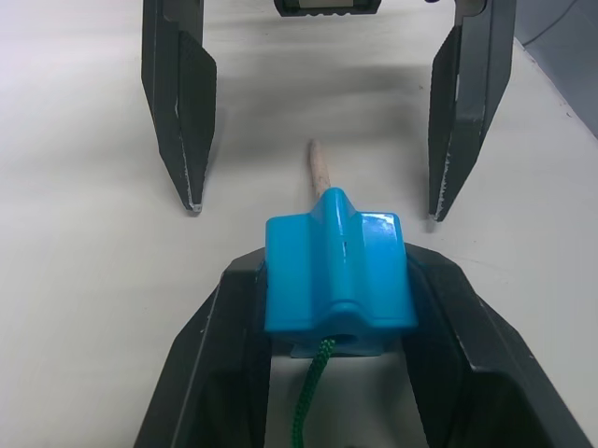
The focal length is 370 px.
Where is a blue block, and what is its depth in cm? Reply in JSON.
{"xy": [334, 257], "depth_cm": 7.4}
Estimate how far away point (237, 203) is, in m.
0.12
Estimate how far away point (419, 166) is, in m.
0.12
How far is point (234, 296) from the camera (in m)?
0.07
